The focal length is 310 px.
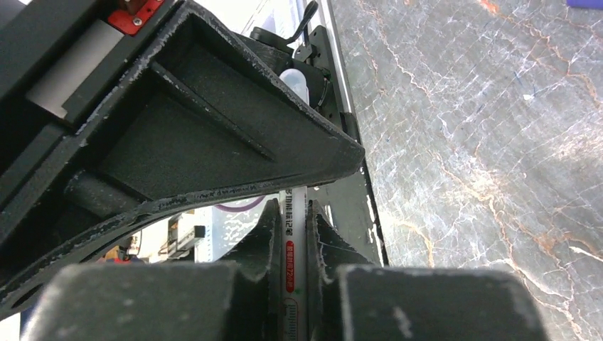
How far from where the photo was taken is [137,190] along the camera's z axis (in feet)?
0.296

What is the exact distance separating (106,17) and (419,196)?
273 millimetres

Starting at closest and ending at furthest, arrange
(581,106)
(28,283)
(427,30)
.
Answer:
(28,283) → (581,106) → (427,30)

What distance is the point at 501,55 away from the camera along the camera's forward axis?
245mm

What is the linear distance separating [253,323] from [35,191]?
0.220 feet

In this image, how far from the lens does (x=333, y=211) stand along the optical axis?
38.0 cm

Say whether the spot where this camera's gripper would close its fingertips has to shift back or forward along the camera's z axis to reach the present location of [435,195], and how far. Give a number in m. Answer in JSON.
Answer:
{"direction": "forward", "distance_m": 0.127}

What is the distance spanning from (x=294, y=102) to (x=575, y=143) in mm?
205

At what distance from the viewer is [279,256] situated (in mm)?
84

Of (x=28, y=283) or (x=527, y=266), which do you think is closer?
(x=28, y=283)

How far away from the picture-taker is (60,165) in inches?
2.96

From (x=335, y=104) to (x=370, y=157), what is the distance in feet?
0.296

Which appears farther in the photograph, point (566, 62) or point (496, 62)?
point (496, 62)

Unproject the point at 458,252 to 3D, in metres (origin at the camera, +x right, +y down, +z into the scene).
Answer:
(0.132, 0.068, 0.254)

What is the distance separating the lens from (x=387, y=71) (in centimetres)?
34.1

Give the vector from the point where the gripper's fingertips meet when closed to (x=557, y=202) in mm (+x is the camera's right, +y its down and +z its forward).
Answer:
(175, 4, 56)

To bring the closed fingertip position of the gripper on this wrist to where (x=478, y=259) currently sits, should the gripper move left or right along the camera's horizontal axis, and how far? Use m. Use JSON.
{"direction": "right", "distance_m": 0.143}

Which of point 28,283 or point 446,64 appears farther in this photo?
point 446,64

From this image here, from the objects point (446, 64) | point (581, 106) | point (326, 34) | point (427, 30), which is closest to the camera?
point (581, 106)

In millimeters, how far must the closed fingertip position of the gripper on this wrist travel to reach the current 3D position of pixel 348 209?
222

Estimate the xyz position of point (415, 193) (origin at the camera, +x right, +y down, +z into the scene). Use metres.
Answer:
(0.111, 0.021, 0.294)

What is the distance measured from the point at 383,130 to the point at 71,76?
29.9 centimetres

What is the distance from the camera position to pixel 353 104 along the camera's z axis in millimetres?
380

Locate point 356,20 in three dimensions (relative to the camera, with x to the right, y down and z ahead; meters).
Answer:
(0.073, -0.194, 0.392)

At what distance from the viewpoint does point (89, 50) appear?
8.0 cm

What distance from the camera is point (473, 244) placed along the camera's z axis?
0.246 meters

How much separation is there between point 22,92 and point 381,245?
30.4 centimetres
